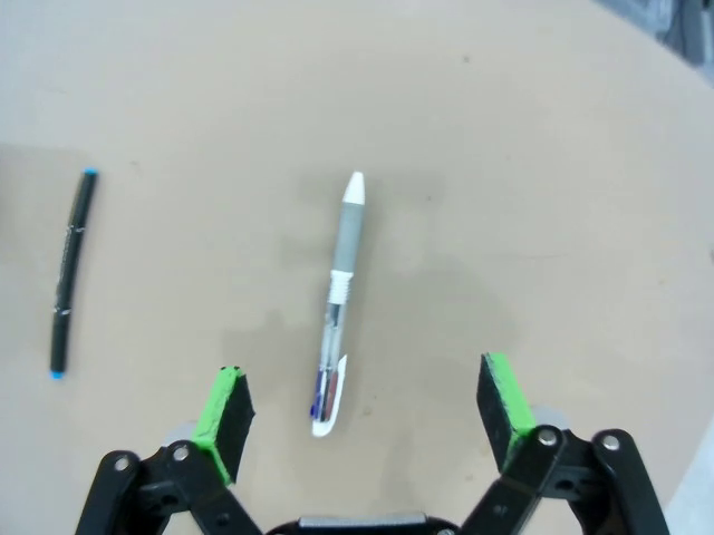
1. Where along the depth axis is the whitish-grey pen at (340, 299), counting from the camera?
20.6 cm
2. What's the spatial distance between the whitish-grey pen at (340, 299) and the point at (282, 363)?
5.0 cm
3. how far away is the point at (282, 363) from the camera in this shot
21.7 cm
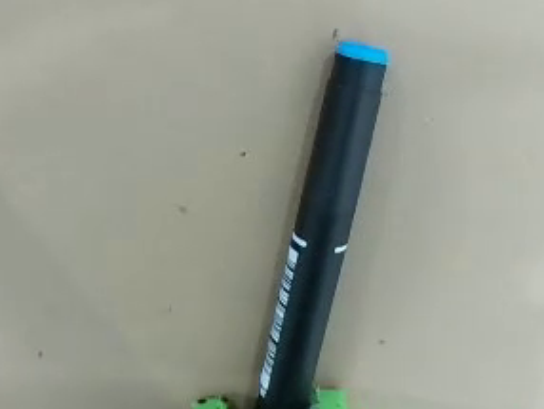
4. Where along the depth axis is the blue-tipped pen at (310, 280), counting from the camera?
12.8 cm
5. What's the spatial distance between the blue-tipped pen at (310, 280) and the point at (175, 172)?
3.2 cm
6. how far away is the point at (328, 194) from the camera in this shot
12.2 cm
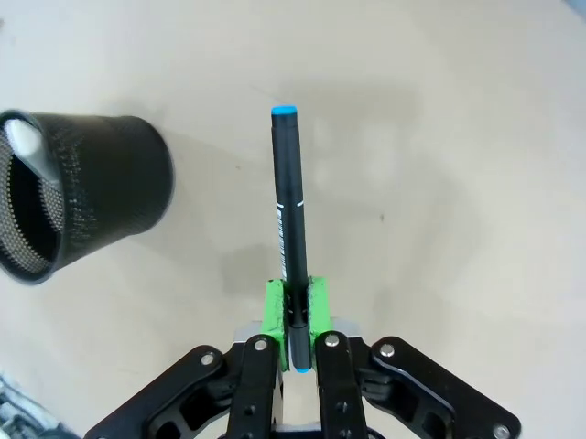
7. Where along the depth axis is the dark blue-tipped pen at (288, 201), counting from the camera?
12.7 cm
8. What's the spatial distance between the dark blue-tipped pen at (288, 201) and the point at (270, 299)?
4.1 cm
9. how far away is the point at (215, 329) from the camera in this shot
22.0 cm
